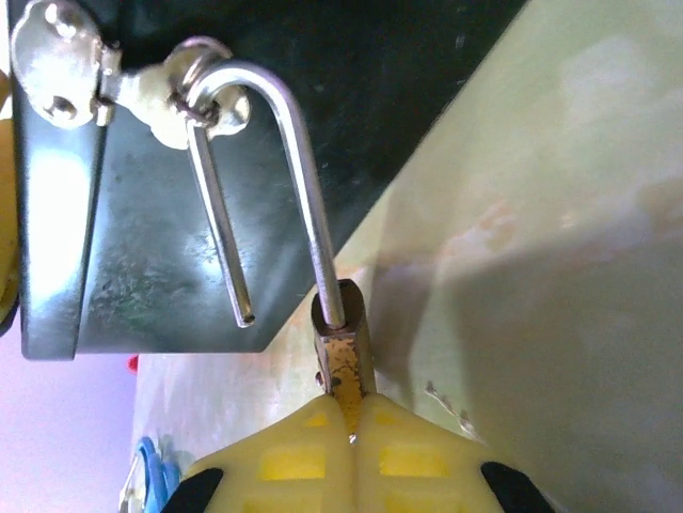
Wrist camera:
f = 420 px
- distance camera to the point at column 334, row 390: 0.093 m
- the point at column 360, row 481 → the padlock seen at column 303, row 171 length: 0.052 m
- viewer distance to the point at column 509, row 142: 0.084 m
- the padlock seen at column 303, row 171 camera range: 0.077 m
